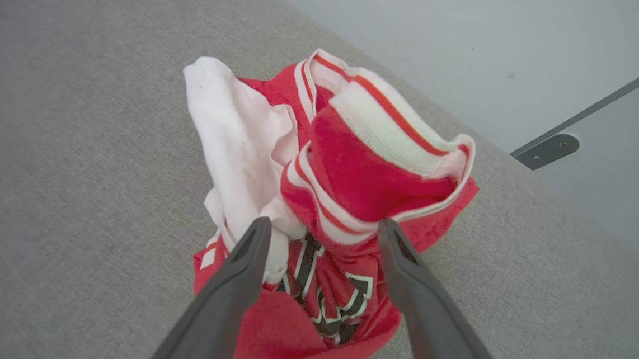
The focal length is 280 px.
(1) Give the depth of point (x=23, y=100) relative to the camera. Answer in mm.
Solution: around 195mm
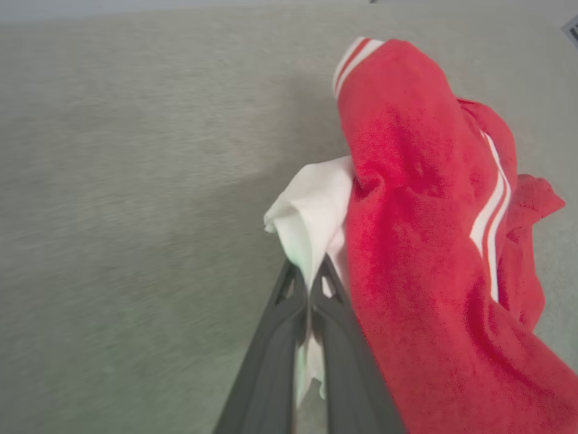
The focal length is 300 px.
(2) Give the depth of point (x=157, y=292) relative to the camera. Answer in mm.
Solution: around 157mm
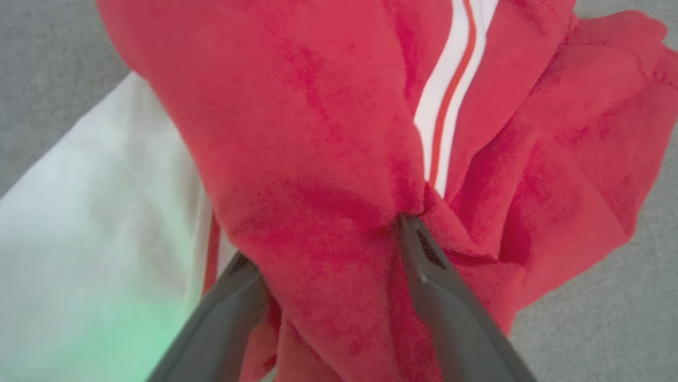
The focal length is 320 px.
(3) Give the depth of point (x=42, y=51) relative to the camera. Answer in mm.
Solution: around 147mm
